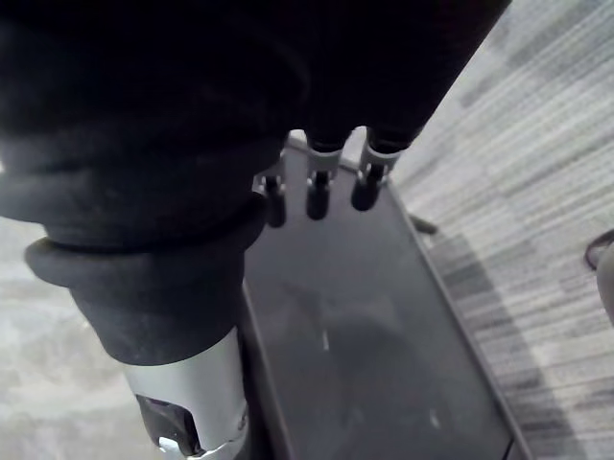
Prompt: Which is the closer of the two, the surface at (586, 357) or the surface at (610, 259)?
Response: the surface at (610, 259)

Prompt: Estimate the real-world distance between the surface at (547, 250) and the surface at (492, 315). [inches] No need to be exact.
Response: approximately 6 inches

Prompt: I'd like the distance from the camera to the surface at (562, 331). [inches] No need to be exact.
Response: approximately 20 inches

Prompt: distance from camera to the surface at (213, 290), in inches? No need to be exact.
Response: approximately 3 inches

Prompt: How far away does the surface at (547, 250) sit from the point where this was shot, in inches? No need to be exact.
Response: approximately 20 inches

Prompt: How far does the camera sit from the surface at (492, 315), in inches? No need to be exact.
Response: approximately 23 inches

